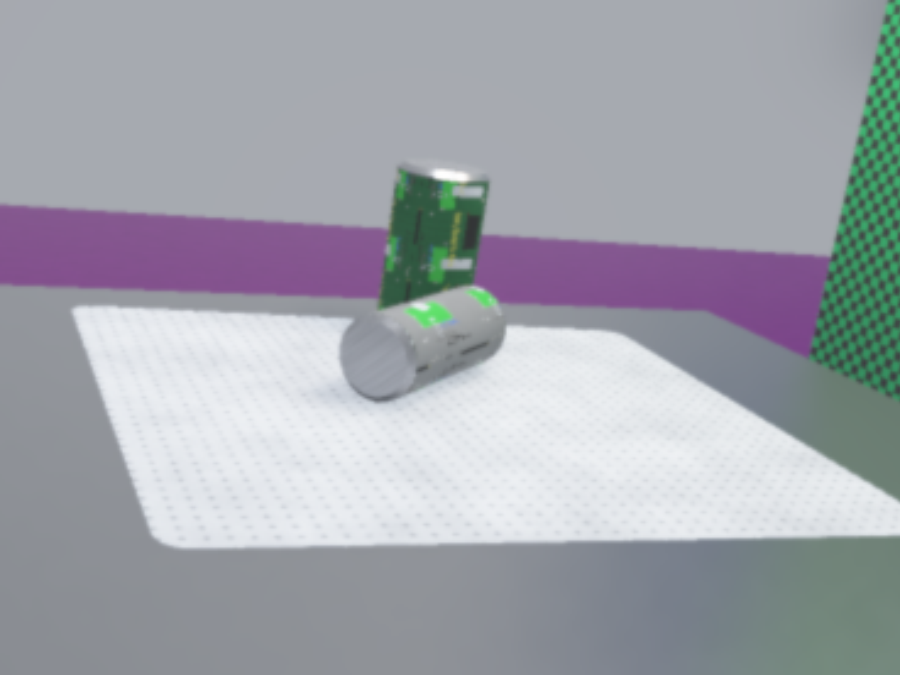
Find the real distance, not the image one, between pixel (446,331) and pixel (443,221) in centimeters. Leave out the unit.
12.5
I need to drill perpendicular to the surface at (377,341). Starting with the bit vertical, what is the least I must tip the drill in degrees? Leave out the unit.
90
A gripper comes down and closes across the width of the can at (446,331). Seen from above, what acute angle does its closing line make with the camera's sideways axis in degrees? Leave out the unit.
25
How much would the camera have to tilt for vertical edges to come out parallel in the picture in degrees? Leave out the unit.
15
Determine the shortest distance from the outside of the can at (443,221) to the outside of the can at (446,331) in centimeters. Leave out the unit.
1.9
